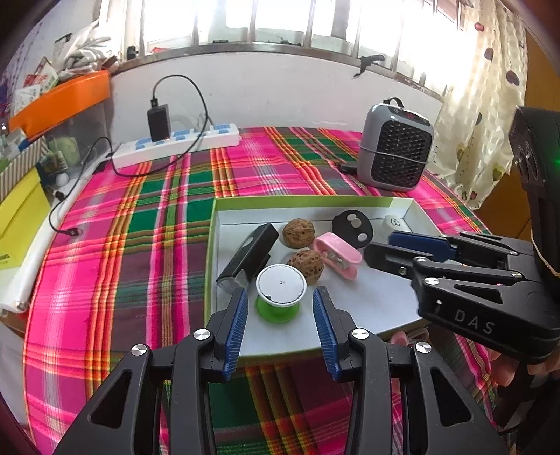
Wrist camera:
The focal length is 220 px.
From the camera's view, the black grille is on which side of the white power strip: right or left?
right
Could the gripper sweep through the whole right half of the photo and hit the white power strip?
no
Which statement about distance from the camera is false: the white power strip is nearer or the pink plastic clip is nearer?
the white power strip is nearer
Want the black grille closer to the image centre? Push it from which side, left or right?
right
If pixel size alone were used to judge real size, would that method overestimate or underestimate the pink plastic clip relative to the white power strip?
overestimate
